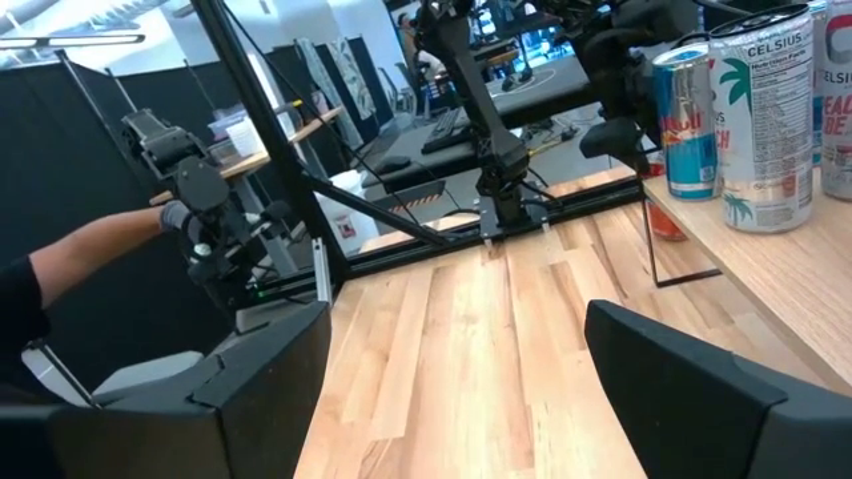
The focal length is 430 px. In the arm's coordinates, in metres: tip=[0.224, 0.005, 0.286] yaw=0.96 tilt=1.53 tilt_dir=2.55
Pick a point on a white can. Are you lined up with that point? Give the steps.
White can: pixel (835, 81)
Where the gripper would land if lowered straight down: below the picture
Offset right in the picture: about 0.281 m
Offset up in the picture: about 0.230 m
Picture right, in the arm's axes = (cos(yaw), sin(yaw)) = (cos(0.96), sin(0.96)) = (0.574, 0.819)
Picture up, in the arm's axes = (-sin(yaw), cos(yaw)) = (-0.819, 0.574)
Move = offset right * picture right + offset up * picture up = 0.281 * (0.574, 0.819) + 0.230 * (-0.819, 0.574) = (-0.027, 0.362) m
Target = tip + move = (0.224, 0.005) + (-0.027, 0.362) = (0.197, 0.367) m
Distance to move = sqrt((-0.027)^2 + 0.362^2) = 0.363 m
Lined up (within 0.02 m)? 0.363 >= 0.02, so no
